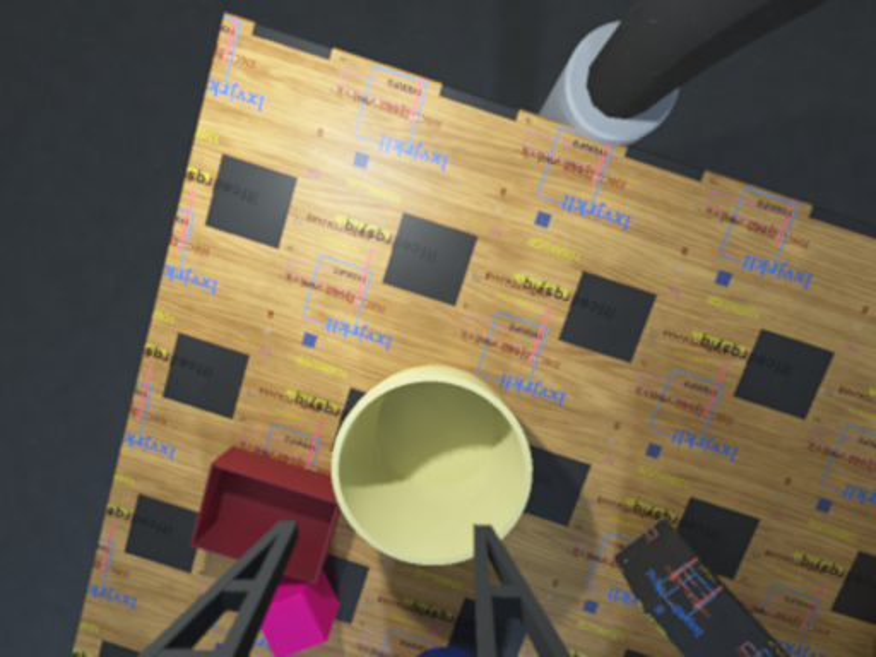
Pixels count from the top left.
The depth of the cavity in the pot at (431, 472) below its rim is 0.089 m.
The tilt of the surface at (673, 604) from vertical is 90°.
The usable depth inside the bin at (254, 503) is 0.039 m.
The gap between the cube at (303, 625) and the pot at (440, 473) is 0.102 m.
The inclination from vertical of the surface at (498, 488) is 10°.
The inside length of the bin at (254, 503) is 0.111 m.
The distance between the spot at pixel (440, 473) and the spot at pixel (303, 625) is 0.175 m.
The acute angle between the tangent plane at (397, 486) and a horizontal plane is 74°.
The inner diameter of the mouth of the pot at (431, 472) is 0.138 m.
